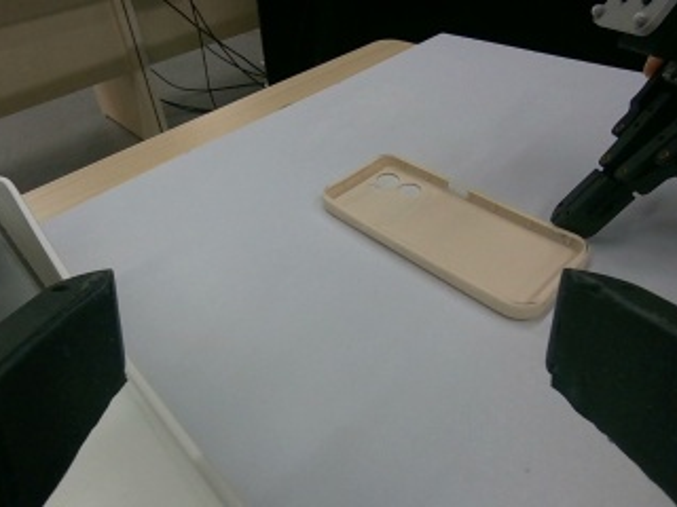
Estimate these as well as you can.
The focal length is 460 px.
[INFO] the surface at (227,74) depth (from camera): 84.3 in
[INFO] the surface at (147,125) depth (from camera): 67.1 in
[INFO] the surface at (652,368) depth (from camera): 3.0 in
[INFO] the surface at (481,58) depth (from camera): 21.7 in
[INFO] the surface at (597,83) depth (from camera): 19.3 in
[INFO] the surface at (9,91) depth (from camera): 51.4 in
